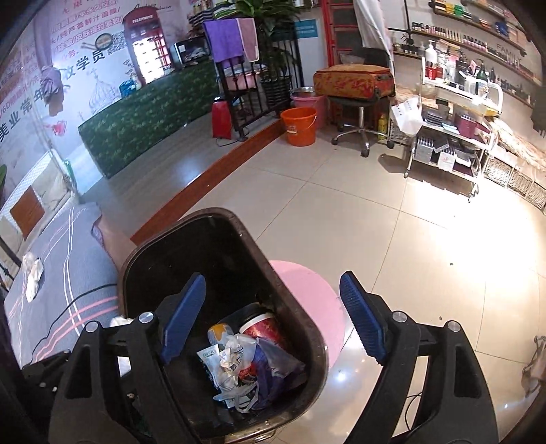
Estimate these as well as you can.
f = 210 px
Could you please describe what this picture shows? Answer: A gripper with blue-padded fingers is above an open dark container with some rubbish inside, in a cluttered room with a pale tiled floor.
From this vantage point, how far off is the spot at [336, 123]? Roughly is fine. Reply in plain English. Answer: It's roughly 1763 millimeters from the lens.
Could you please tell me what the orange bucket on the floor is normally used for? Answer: Holding or carrying water
which one is more distant the black bin at [218, 246] or the spot at [406, 175]
Reply in plain English. Answer: The spot at [406, 175] sits farther back.
Say whether the can at [218, 333] is located less than 200 millimeters from the camera that shot this. (yes/no) Answer: no
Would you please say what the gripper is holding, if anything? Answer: The gripper isn't holding anything between its fingers.
